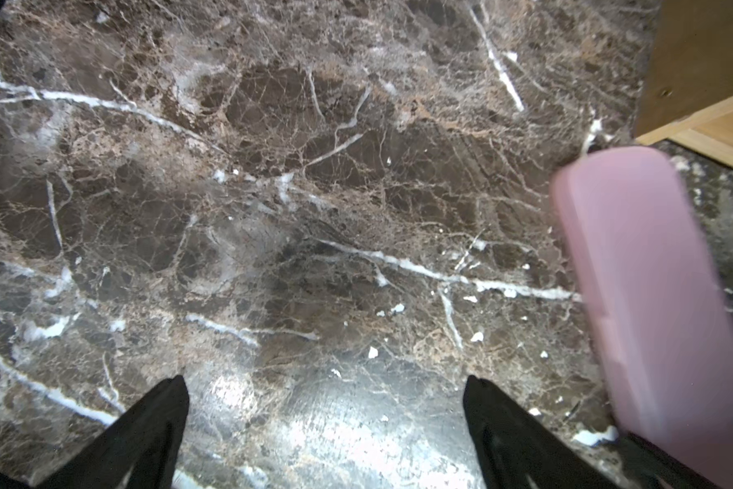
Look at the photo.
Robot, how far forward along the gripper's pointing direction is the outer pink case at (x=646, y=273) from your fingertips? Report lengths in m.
Around 0.093 meters to go.
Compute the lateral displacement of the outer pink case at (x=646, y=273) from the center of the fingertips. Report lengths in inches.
8.4 inches to the right, more or less.
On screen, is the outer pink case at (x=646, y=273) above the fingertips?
Yes.
